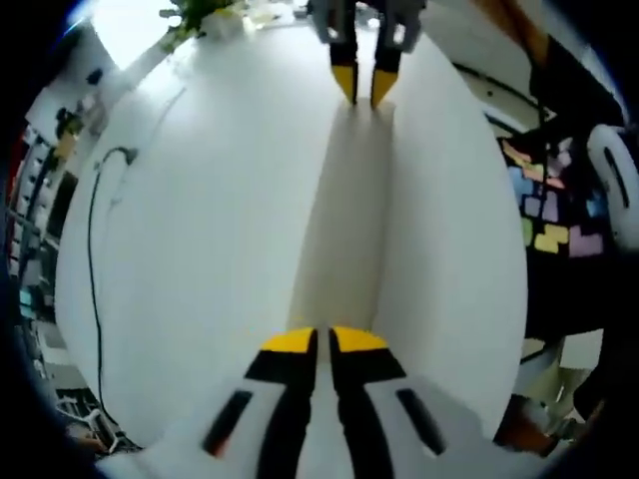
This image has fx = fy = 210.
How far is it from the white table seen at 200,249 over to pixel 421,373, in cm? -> I'd say 22.4 cm.
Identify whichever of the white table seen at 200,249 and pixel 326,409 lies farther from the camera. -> The white table seen at 200,249 is further.
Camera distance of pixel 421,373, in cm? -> 12.6 cm.
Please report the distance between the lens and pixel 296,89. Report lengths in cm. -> Its depth is about 23.2 cm.
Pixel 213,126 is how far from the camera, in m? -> 0.229 m, roughly.
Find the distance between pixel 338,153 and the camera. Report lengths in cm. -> Around 16.7 cm.
